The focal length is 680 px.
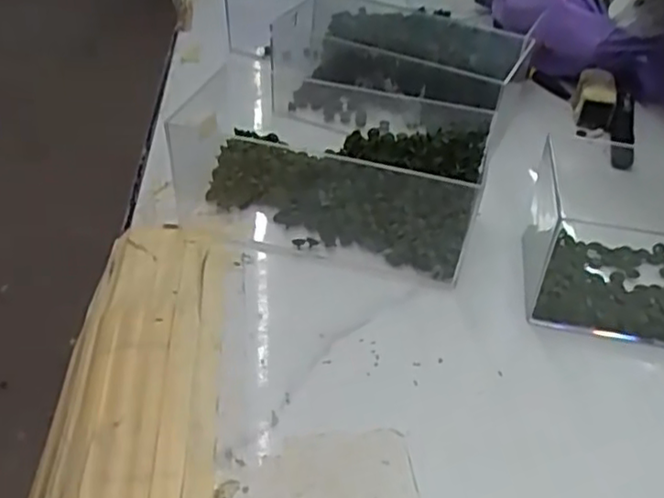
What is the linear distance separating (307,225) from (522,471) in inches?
7.46

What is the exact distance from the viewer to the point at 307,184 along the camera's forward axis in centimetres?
43.3

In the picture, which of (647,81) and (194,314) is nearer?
(194,314)

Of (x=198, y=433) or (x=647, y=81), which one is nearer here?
(x=198, y=433)

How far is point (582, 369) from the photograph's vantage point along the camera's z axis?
344mm

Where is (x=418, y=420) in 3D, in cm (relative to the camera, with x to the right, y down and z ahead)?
(4.0, 8.0, 31.9)

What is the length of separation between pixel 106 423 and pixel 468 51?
38.9 cm

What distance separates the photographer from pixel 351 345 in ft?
1.157

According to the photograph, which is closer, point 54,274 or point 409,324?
point 409,324

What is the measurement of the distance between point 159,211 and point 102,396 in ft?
0.478

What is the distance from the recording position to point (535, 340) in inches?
14.15

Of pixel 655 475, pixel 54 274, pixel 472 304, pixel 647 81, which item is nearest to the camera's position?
pixel 655 475

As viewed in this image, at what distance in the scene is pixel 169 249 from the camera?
0.402m

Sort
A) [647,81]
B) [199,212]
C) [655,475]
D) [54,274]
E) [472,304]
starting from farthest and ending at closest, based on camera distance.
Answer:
[54,274] → [647,81] → [199,212] → [472,304] → [655,475]

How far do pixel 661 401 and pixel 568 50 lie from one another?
35.6 centimetres

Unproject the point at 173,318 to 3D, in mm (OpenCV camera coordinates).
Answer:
(-82, 36, 352)

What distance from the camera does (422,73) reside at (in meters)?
0.469

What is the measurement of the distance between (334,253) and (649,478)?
201 mm

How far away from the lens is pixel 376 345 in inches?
13.92

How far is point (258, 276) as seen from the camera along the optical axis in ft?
1.271

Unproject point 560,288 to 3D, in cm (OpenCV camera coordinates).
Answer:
(12.4, 2.2, 37.1)

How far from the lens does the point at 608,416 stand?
320 millimetres

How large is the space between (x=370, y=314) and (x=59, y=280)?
53.93 inches
